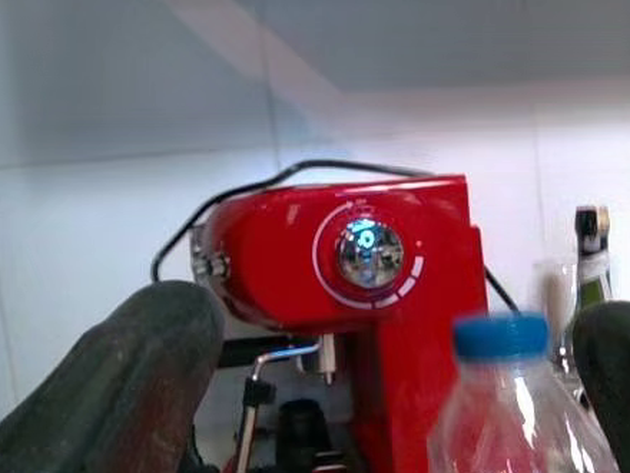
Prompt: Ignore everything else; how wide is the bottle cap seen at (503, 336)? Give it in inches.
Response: 0.6 inches

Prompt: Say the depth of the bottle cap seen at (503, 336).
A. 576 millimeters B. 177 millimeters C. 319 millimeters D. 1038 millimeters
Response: B.

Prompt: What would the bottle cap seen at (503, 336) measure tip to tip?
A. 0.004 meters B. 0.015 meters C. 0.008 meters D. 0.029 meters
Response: D.

